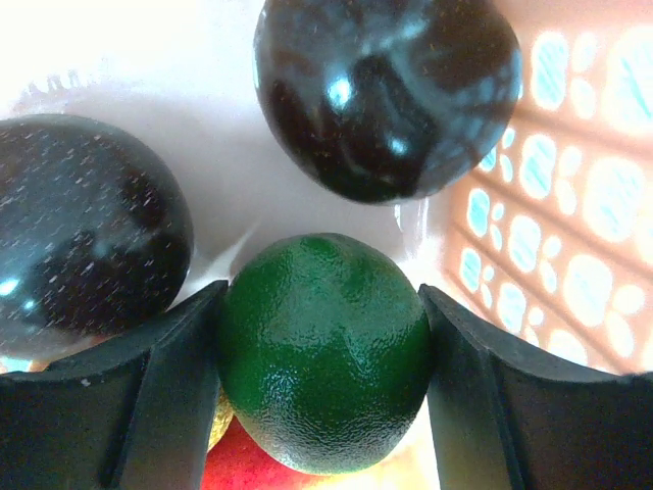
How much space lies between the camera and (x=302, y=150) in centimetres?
9.7

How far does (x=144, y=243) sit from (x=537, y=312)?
0.104m

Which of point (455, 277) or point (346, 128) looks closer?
point (346, 128)

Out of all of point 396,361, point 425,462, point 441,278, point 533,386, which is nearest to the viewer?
point 533,386

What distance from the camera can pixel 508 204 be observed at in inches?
4.51

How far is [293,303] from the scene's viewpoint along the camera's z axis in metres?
0.106

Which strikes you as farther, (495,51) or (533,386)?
(495,51)

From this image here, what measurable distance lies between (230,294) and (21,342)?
0.051 m

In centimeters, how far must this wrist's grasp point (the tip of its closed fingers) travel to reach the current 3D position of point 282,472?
7.6

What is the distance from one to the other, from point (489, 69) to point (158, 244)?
0.285 ft

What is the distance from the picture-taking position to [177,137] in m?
0.126

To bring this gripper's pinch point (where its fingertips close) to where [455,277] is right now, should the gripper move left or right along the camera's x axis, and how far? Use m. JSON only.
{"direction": "right", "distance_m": 0.050}

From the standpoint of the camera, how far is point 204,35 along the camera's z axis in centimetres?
11.4

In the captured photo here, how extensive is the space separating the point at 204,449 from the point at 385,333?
6.5 cm

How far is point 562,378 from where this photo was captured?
62mm

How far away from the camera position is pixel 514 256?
0.378 feet

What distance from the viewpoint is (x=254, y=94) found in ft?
0.404

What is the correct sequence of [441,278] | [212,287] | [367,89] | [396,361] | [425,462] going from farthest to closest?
1. [425,462]
2. [441,278]
3. [212,287]
4. [396,361]
5. [367,89]

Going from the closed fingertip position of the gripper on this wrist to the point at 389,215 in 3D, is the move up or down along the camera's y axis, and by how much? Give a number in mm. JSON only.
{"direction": "up", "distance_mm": 28}

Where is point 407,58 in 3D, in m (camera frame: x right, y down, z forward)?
(0.017, -0.039, 0.083)

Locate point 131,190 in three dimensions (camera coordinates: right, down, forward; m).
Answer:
(-0.046, -0.013, 0.094)

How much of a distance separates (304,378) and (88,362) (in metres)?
0.049

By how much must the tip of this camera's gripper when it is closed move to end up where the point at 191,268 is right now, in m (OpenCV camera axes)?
(-0.049, -0.009, 0.001)

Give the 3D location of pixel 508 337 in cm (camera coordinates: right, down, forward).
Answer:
(4.3, 2.1, 9.5)

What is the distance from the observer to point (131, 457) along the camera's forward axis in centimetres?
7.4

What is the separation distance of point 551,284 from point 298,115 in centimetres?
7.6
